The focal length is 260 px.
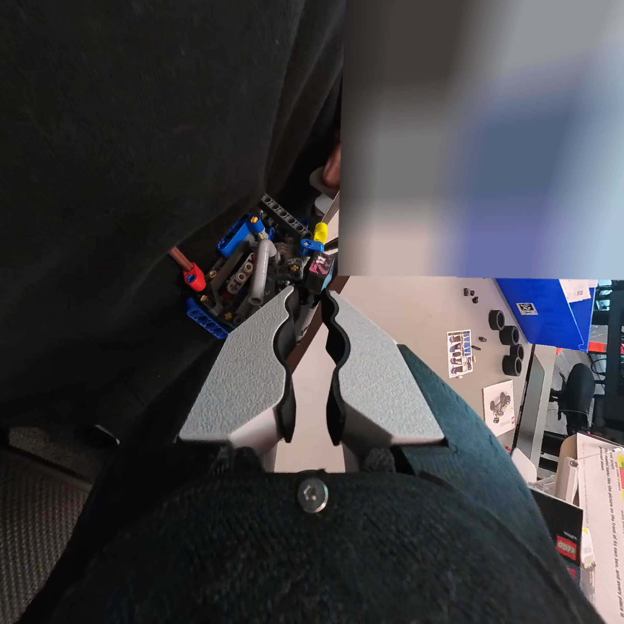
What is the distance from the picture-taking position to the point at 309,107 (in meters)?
0.16

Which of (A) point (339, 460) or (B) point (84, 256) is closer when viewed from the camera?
(B) point (84, 256)

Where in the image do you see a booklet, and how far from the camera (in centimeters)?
(500, 405), 54.6 centimeters

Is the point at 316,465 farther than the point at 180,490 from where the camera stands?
Yes

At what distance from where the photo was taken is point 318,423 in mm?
292

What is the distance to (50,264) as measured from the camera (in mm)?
79

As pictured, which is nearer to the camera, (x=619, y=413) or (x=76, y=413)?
(x=76, y=413)

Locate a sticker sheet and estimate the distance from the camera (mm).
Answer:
[459, 353], 471 mm

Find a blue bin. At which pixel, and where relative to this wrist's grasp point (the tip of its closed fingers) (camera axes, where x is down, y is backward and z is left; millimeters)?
(540, 310), offset (12, -414, -495)

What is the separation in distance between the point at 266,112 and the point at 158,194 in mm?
57

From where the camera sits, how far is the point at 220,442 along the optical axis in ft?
0.20

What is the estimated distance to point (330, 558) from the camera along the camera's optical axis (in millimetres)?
42

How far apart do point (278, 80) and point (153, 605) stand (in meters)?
0.15

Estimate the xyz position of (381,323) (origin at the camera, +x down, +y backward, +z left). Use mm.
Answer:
(16, -359, -96)

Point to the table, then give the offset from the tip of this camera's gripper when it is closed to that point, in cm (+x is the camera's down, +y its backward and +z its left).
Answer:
(405, 320), offset (2.8, -23.5, -13.8)

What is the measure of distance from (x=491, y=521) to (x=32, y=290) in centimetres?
13.2

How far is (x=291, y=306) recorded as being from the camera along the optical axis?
4.67 inches

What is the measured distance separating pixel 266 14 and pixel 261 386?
11.8 cm

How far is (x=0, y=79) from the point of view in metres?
0.05

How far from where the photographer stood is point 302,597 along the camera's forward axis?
38 millimetres

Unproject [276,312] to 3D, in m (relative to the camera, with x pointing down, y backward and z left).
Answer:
(0.000, -0.108, 0.015)
